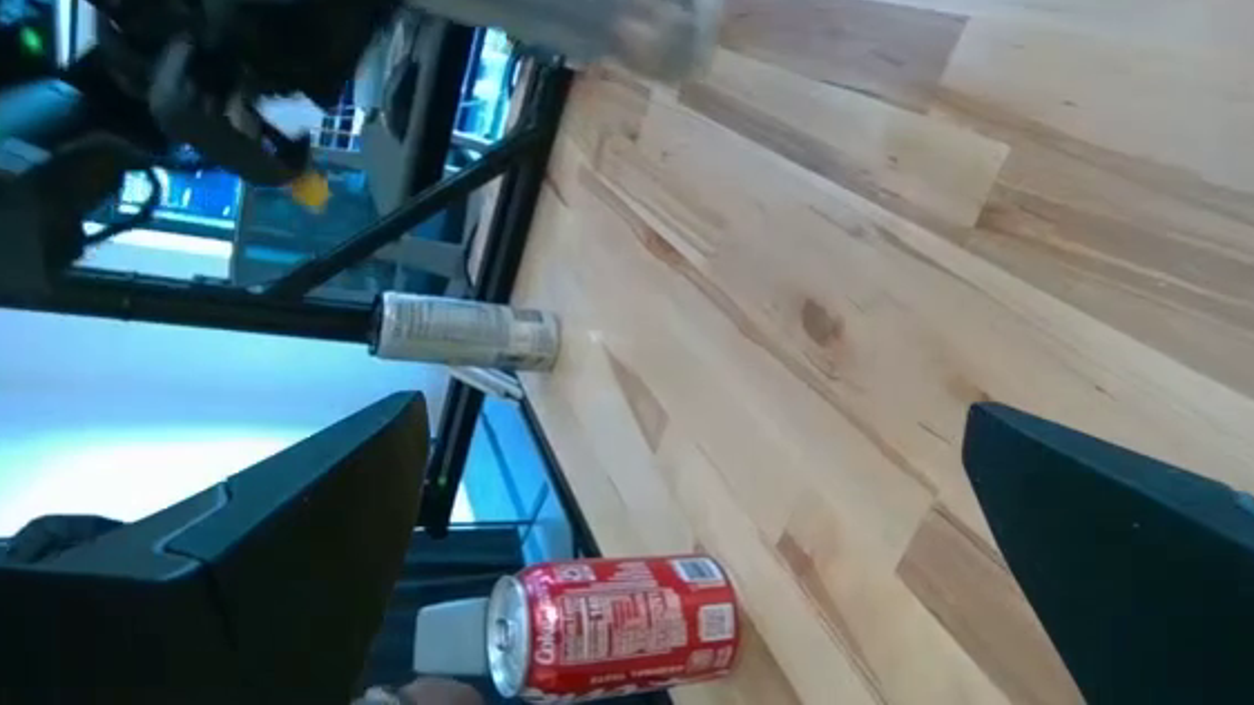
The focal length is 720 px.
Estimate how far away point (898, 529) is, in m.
0.308
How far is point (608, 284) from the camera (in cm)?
58.9
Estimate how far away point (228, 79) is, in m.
0.265
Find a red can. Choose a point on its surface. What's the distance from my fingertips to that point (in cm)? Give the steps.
Where the fingertips would meet: pixel (712, 428), depth: about 10.9 cm
Red can: pixel (610, 628), depth: about 34.8 cm
Forward = object depth - fingertip depth = 34.8 - 10.9 = 23.9 cm
Right of the fingertips: about -2.6 cm
Down from the fingertips: about 13.8 cm
Total distance = sqrt(forward^2 + right^2 + down^2) = sqrt(23.9^2 + (-2.6)^2 + 13.8^2) = 27.7 cm
